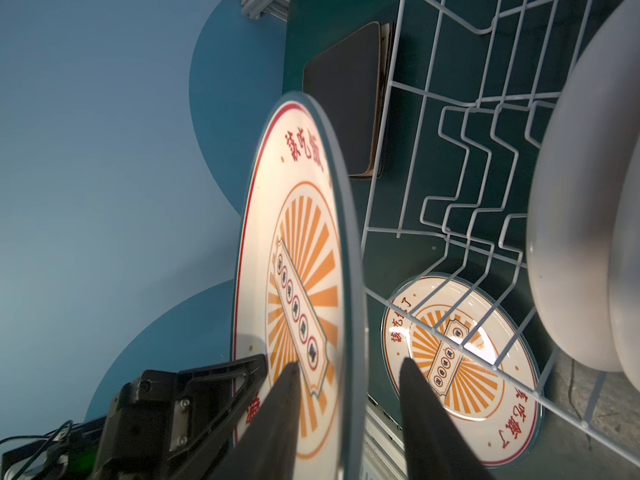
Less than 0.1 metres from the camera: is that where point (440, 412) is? yes
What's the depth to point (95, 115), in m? around 0.563 metres
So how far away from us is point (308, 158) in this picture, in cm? around 13.2 centimetres
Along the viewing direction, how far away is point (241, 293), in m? around 0.233 metres
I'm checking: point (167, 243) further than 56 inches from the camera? no
